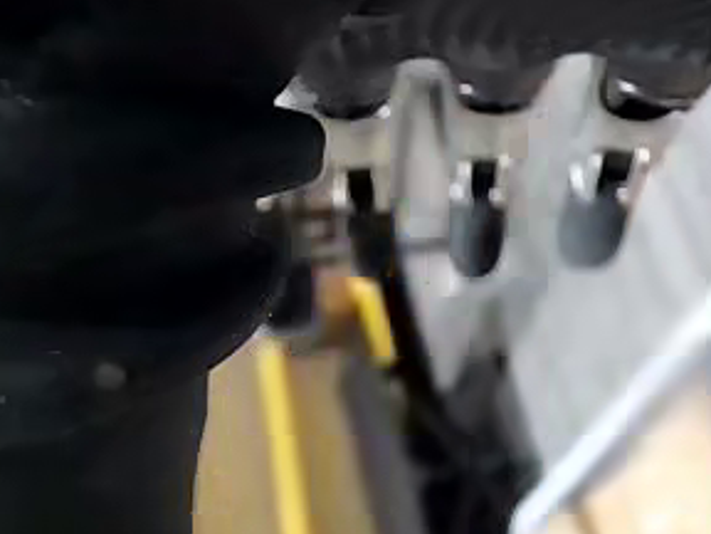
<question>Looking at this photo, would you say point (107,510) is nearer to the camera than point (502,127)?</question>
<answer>Yes</answer>
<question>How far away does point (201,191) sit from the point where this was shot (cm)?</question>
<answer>6.3</answer>
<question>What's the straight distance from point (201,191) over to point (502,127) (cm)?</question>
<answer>9.1</answer>
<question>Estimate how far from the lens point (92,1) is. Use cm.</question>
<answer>5.3</answer>
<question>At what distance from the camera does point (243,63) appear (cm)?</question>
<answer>6.4</answer>
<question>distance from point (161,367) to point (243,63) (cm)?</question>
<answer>2.7</answer>
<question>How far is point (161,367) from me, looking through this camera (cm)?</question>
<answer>6.6</answer>
